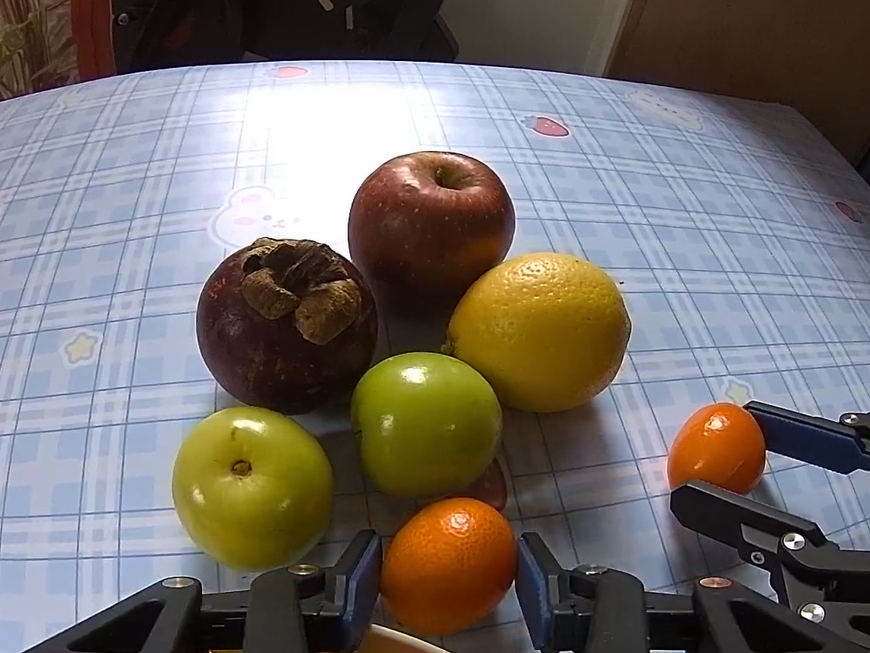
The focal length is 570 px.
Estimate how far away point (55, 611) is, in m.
0.146
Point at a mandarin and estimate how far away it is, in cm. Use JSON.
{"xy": [450, 564], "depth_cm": 13.6}
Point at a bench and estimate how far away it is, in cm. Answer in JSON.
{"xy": [76, 198], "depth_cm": 24.2}
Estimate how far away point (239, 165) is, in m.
0.268
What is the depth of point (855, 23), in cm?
36.2
